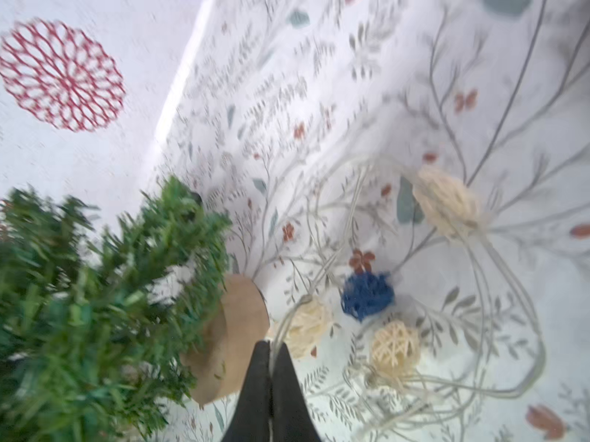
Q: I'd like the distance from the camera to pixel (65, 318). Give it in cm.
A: About 12.2 centimeters.
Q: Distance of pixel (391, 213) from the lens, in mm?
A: About 175 millimeters.
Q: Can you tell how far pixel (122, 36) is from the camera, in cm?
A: About 39.4 centimeters.
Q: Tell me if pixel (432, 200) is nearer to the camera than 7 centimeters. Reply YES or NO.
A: NO.
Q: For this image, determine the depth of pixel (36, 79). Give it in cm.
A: About 36.8 centimeters.
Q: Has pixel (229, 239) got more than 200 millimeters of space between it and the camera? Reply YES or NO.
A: YES.
